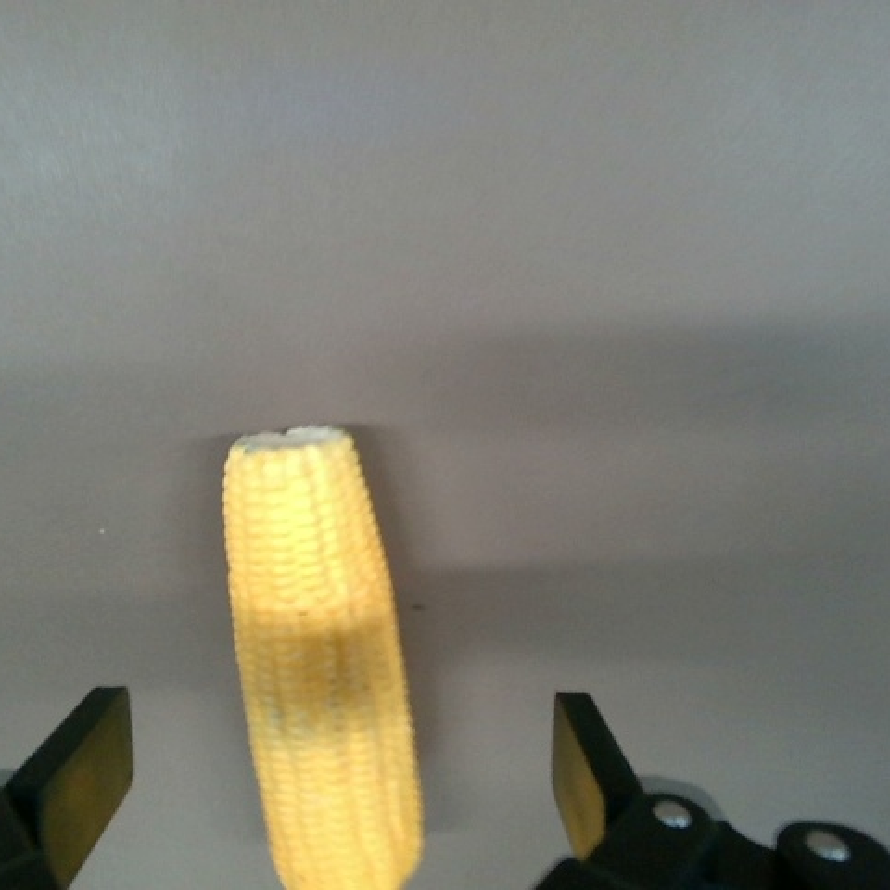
Which way to the corn @ <316, 649> from the tool tip, left or right?
=> left
Moving forward 2.4 inches along where it's aimed, does the hand stay short of the corn @ <316, 649>?
=> nope
